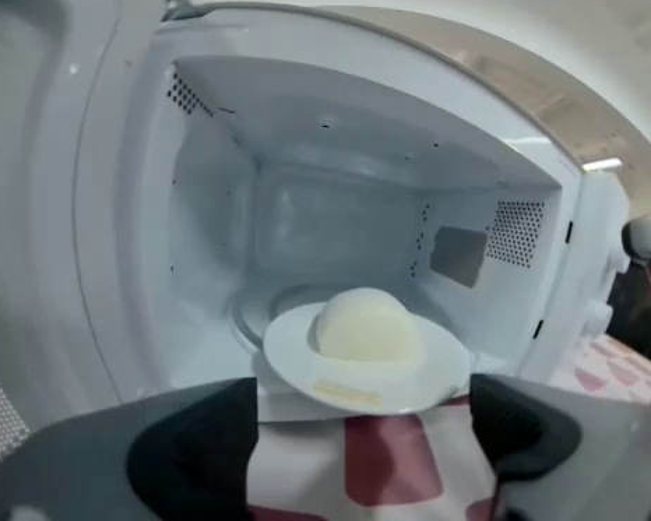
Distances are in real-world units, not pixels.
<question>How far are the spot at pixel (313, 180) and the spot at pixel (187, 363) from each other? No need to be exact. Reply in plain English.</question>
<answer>About 29 centimeters apart.</answer>
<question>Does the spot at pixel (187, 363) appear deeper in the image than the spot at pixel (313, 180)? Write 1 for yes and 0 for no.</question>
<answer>0</answer>
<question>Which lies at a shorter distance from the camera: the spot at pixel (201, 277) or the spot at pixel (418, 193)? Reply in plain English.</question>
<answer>That would be the spot at pixel (201, 277).</answer>
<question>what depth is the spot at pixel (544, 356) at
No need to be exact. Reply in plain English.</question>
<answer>13 centimeters, roughly.</answer>
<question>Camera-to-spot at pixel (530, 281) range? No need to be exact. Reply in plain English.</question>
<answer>Maybe 14 centimeters.</answer>
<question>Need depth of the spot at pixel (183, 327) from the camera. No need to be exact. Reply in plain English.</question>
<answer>14 centimeters or so.</answer>
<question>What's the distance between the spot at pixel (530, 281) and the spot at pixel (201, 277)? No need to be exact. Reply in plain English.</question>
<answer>Roughly 31 centimeters.</answer>
